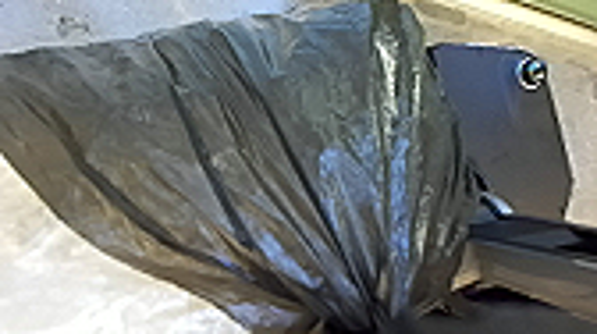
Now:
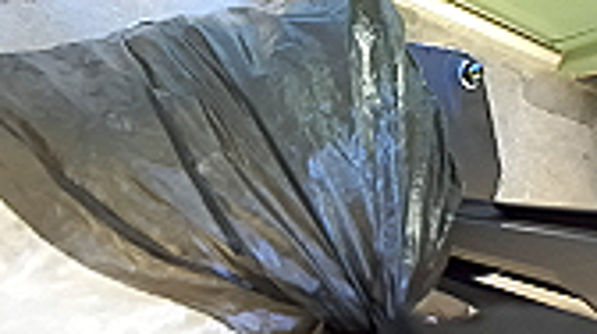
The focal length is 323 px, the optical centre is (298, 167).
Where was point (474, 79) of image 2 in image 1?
[535, 79]
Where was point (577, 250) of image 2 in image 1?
out of view
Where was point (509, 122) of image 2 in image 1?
[578, 125]
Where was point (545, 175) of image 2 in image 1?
out of view
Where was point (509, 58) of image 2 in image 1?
[575, 54]
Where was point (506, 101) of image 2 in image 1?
[573, 102]
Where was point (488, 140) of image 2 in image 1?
[555, 145]
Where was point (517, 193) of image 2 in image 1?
[589, 205]
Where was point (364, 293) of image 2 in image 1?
moved
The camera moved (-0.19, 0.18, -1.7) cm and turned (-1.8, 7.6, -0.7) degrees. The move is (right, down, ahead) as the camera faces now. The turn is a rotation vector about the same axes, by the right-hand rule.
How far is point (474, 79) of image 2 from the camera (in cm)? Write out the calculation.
In image 1: (535, 79)
Lens distortion: small
Corrected for the turn = (535, 79) rotated by (1.8, -7.6, 0.7) degrees = (477, 78)
Disparity in x = 477 − 474 = 3 px, too small to triangulate
Estimated depth ≈ 60.6 cm
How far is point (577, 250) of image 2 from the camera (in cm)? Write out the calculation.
In image 1: out of view, so can't triangulate
Estimated depth ≈ 16.8 cm
